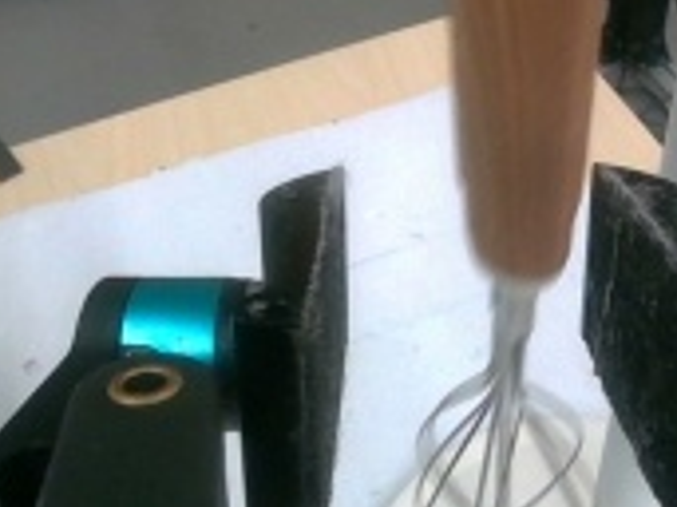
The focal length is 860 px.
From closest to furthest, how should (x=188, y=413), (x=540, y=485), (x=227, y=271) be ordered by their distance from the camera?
(x=188, y=413) < (x=540, y=485) < (x=227, y=271)

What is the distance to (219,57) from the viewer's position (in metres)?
1.707

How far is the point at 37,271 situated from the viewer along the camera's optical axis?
22.27 inches

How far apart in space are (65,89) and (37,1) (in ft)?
1.125

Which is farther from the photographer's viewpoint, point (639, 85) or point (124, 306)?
point (639, 85)

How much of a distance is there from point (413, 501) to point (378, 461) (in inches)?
1.32

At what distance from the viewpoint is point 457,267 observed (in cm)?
52.1

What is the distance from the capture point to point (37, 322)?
0.539 meters

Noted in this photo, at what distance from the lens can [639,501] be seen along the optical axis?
0.251 metres

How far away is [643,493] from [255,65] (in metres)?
1.522

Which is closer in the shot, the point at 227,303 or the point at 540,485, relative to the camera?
the point at 227,303

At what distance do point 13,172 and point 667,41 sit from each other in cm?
123.3

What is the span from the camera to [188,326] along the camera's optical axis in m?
0.080

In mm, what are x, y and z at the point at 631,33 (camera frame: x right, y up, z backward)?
(516, 387, -1470)

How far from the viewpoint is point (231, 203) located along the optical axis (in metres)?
0.581

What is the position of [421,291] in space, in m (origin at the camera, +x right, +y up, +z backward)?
(0.050, -0.022, -0.514)

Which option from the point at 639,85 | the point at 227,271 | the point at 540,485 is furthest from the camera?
the point at 639,85

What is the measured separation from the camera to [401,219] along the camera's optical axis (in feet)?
1.811

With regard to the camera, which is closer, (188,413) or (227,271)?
(188,413)

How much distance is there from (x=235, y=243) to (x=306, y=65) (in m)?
0.199

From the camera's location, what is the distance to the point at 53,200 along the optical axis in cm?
62.7

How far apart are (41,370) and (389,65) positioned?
344 millimetres

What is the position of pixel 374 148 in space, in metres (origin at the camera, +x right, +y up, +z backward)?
(0.025, 0.073, -0.596)
